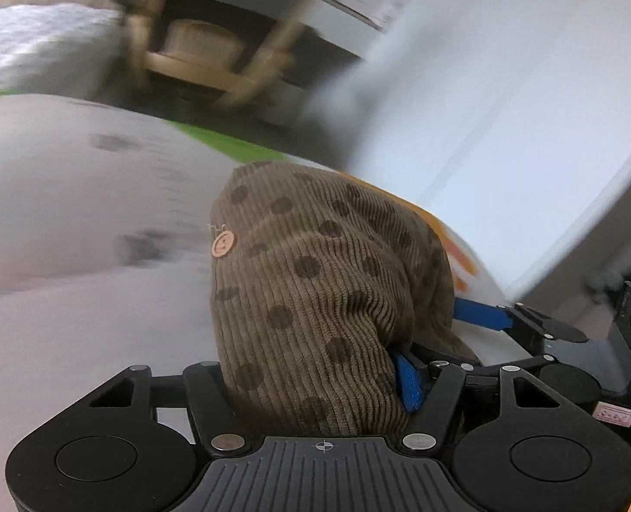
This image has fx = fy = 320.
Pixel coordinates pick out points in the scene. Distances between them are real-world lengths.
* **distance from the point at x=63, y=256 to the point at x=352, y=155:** 139.1 cm.
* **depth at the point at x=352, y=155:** 142.2 cm.
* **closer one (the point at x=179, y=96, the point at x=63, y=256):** The point at x=63, y=256.
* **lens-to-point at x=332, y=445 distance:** 5.8 cm.
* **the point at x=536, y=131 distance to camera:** 65.7 cm.
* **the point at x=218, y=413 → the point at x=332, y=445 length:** 3.0 cm.
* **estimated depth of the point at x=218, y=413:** 7.0 cm.
